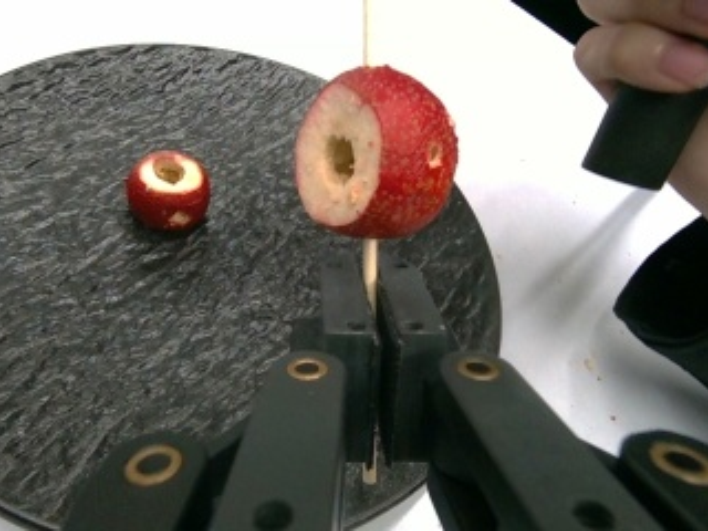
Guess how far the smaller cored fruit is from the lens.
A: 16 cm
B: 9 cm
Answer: A: 16 cm
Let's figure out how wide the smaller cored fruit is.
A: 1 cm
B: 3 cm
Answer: B: 3 cm
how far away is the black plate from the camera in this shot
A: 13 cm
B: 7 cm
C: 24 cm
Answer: A: 13 cm
